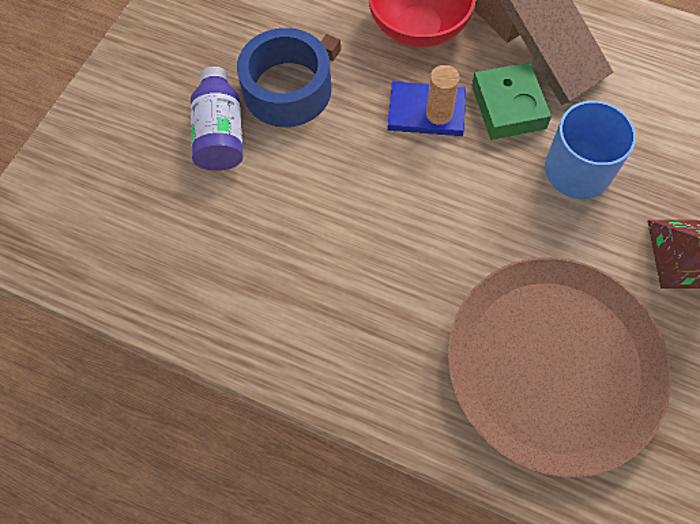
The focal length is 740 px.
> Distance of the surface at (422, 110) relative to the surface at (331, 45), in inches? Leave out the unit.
5
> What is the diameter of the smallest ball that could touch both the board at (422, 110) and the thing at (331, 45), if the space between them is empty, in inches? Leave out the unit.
3
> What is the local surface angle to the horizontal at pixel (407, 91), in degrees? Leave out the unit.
0
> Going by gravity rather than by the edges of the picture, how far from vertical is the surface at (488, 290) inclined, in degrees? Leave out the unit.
49
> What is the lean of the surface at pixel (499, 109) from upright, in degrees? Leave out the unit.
90
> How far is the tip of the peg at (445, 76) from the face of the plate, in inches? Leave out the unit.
3
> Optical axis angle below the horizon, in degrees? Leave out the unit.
68
